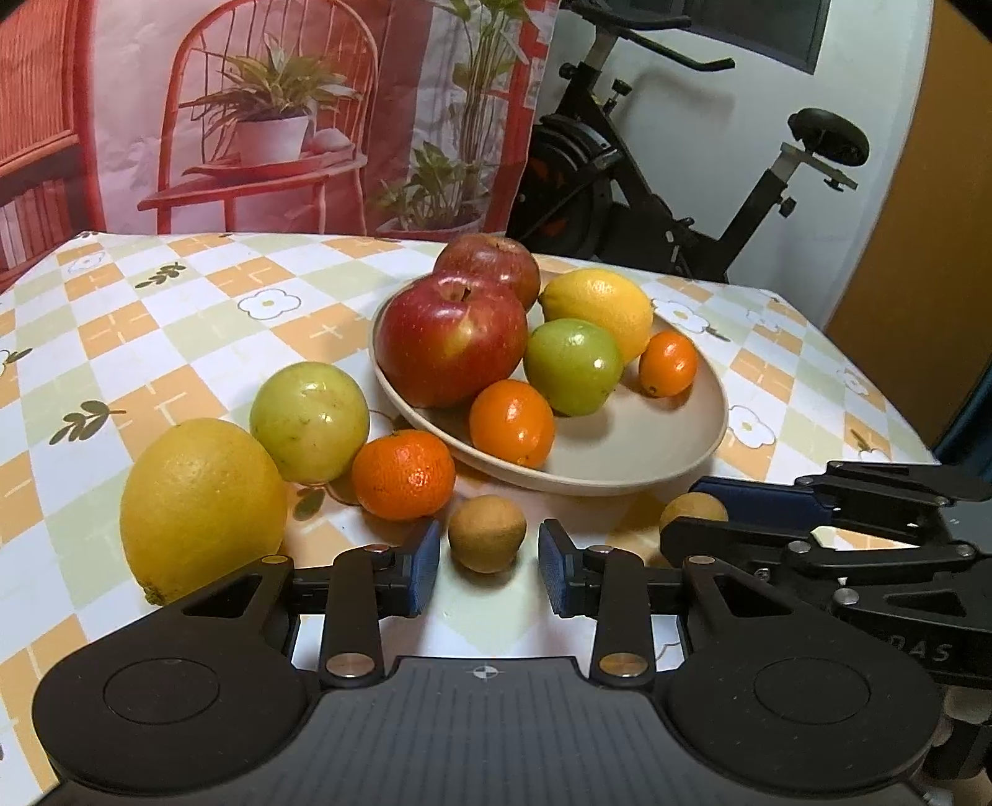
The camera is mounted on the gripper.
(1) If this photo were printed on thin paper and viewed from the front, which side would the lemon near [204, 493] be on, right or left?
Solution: left
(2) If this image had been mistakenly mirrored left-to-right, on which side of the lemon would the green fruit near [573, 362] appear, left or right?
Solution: left
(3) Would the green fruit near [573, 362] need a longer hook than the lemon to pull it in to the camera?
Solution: yes
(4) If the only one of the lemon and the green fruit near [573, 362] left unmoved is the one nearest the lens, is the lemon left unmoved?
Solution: yes
